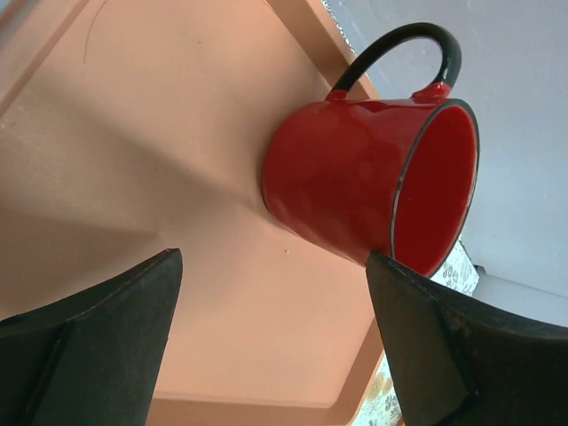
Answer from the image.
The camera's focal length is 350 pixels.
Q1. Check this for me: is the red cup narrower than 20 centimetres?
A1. Yes.

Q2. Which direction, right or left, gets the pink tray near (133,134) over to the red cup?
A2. right

